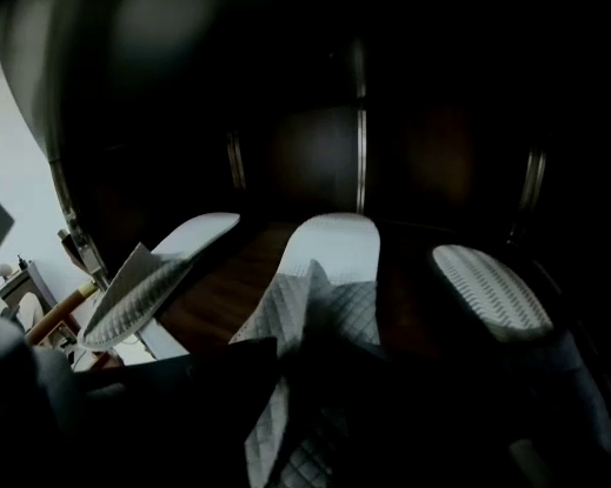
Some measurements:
### How far is the surface at 357,132 located from the surface at 292,249 (mm)?
296

### How far is the surface at 191,323 located from the surface at 318,182 (mm)?
401

### How far is the surface at 305,160 located from the surface at 313,151 (mm)?
32

